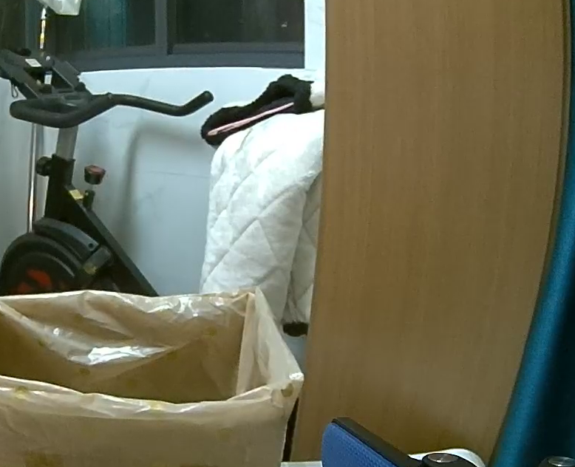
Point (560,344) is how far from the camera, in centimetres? About 63.0cm from the camera.
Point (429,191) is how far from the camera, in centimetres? About 69.8cm from the camera.
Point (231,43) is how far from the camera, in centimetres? About 157.7cm from the camera.
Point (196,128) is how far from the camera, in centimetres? About 150.5cm from the camera.
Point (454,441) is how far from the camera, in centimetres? About 74.6cm from the camera.
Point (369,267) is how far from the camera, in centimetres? About 75.4cm from the camera.
